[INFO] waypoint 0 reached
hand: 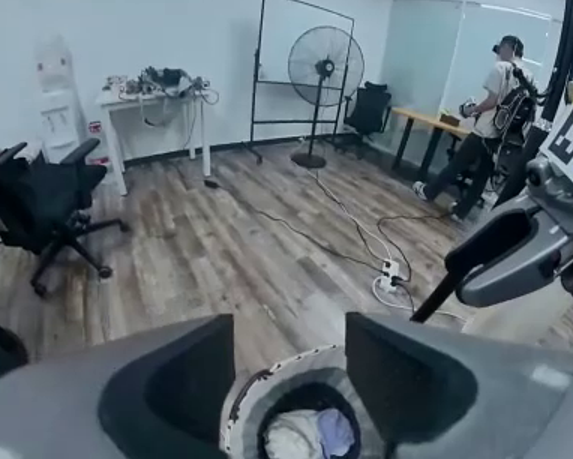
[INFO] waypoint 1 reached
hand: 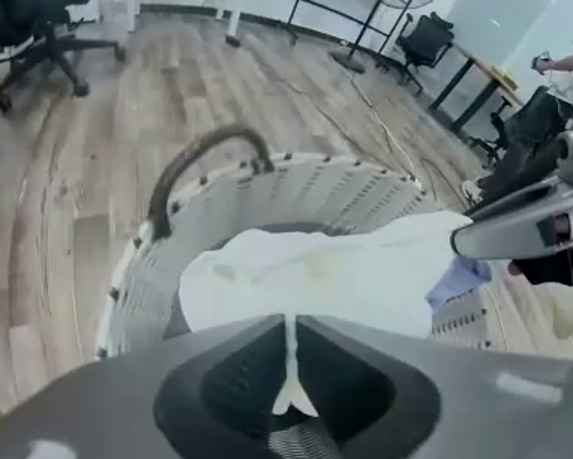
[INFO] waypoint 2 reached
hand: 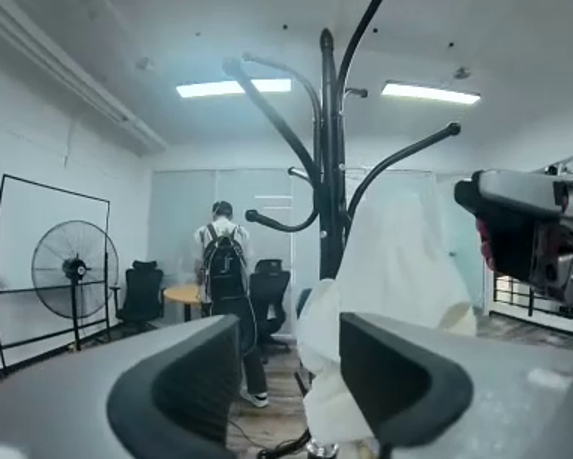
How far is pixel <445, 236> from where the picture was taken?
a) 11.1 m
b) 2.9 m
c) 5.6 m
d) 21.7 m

b

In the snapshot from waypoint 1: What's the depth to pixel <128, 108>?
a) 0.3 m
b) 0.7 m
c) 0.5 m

b

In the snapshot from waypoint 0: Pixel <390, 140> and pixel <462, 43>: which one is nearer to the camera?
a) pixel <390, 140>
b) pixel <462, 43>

b

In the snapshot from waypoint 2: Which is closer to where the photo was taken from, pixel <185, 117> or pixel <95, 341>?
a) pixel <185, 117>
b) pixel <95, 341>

b

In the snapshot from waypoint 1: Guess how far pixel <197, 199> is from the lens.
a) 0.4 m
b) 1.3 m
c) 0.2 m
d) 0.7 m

c

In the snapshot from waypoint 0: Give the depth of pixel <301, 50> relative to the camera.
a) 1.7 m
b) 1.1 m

a

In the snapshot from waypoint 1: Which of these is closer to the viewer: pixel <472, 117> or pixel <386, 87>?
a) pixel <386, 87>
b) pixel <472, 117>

a

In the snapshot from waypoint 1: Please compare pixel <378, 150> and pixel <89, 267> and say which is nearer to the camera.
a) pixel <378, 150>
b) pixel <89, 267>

b

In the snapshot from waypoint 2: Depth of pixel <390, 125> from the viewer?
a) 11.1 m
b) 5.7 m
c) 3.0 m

c

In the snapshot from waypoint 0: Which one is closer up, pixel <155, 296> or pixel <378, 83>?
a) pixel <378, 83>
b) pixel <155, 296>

b

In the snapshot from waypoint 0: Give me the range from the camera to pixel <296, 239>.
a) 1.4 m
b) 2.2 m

a

